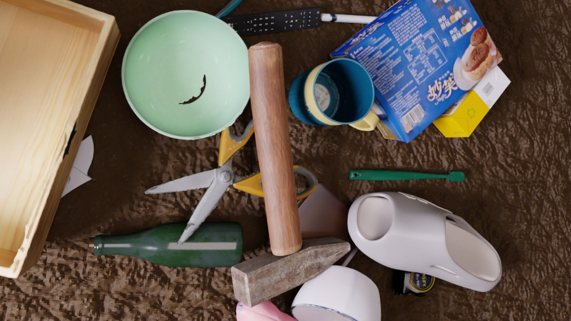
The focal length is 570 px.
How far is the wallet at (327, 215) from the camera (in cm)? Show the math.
Edge pixels: (320, 183), (320, 237)
Actual span ≈ 7.5 cm
Span in pixels = 237 − 183 = 54 px
Distance from the camera = focal length × actual span / span in pixels = 570 × 7.5 / 54 = 79.2 cm
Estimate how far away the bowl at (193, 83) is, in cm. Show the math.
Edge pixels: (185, 10), (185, 140)
Actual span ≈ 15.7 cm
Span in pixels = 140 − 10 = 130 px
Distance from the camera = focal length × actual span / span in pixels = 570 × 15.7 / 130 = 68.8 cm
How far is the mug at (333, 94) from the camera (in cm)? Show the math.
Edge pixels: (288, 94), (374, 94)
Actual span ≈ 11.3 cm
Span in pixels = 374 − 288 = 86 px
Distance from the camera = focal length × actual span / span in pixels = 570 × 11.3 / 86 = 74.9 cm
